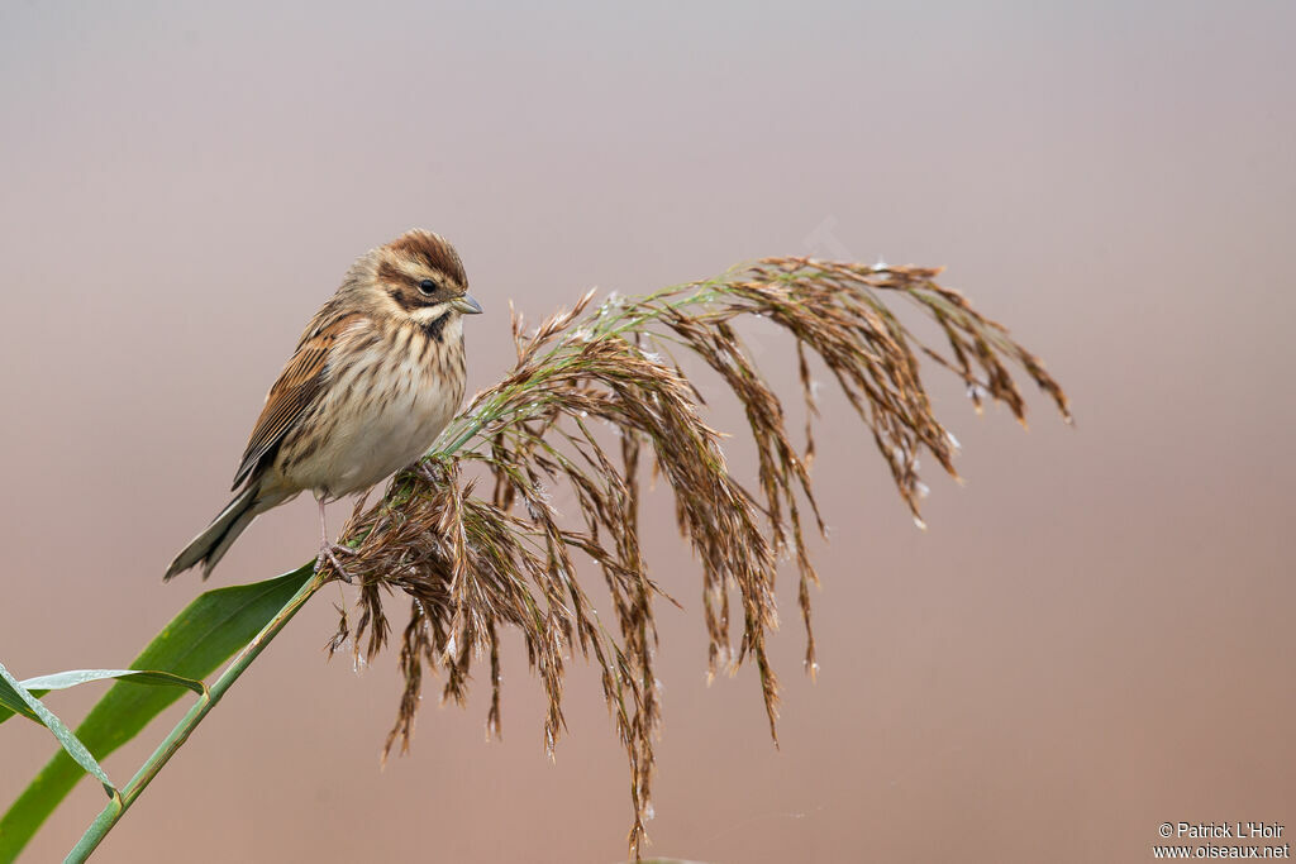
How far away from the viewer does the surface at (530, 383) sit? roughly 17.3 in
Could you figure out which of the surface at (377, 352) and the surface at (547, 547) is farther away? the surface at (377, 352)
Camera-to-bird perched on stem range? roughly 20.9 in
